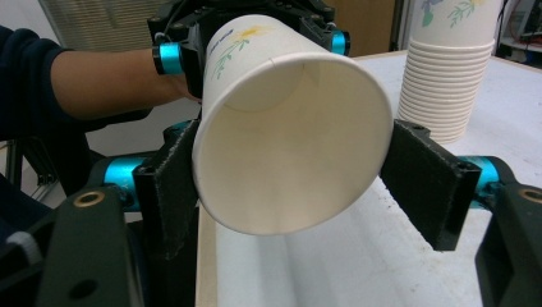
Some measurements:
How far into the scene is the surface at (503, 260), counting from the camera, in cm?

Approximately 6.6 cm.

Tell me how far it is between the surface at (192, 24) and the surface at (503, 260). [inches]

Roughly 6.3 in.

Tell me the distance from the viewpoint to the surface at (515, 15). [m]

I'd estimate 2.254 m.

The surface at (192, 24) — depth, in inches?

Around 5.9 in.

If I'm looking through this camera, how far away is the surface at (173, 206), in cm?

I'd estimate 7.7 cm.

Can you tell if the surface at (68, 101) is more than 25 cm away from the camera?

yep

